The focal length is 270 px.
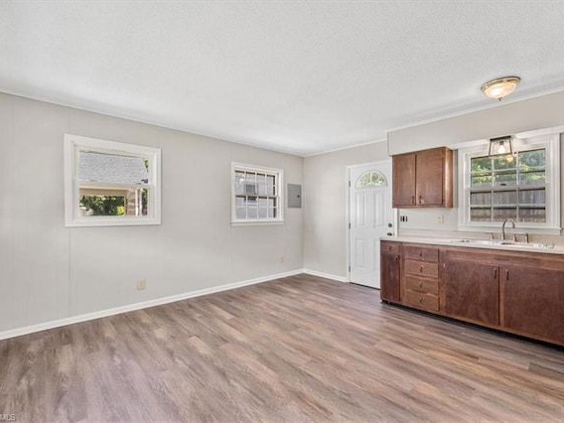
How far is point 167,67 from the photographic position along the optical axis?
244 centimetres

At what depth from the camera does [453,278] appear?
3.21 meters

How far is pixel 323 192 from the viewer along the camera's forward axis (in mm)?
5626

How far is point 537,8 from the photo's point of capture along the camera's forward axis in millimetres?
1675

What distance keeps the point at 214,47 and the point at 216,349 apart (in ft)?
8.68

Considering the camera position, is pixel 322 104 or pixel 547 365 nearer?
pixel 547 365

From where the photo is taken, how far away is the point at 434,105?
10.7ft

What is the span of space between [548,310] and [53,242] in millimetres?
5221

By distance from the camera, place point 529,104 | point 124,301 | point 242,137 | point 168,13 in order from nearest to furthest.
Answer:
point 168,13 < point 529,104 < point 124,301 < point 242,137

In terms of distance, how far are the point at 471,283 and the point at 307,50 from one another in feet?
9.85

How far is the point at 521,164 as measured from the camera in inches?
123

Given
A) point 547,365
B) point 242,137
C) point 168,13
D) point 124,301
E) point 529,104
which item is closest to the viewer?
point 168,13

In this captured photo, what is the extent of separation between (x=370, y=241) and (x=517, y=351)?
98.0 inches

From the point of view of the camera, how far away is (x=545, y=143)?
9.65 ft

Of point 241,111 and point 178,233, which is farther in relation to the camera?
point 178,233

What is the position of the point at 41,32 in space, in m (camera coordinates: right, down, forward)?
(-1.68, -1.26, 1.99)

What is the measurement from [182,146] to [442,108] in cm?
364

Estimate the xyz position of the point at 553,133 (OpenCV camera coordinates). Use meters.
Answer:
(2.91, -0.83, 2.84)

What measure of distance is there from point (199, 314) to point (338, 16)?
3475mm

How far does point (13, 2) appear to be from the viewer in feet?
5.64

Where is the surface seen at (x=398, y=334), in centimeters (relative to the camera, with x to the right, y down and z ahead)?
(127, 133, 294)

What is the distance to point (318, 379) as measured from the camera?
216 centimetres

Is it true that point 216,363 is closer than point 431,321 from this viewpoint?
Yes
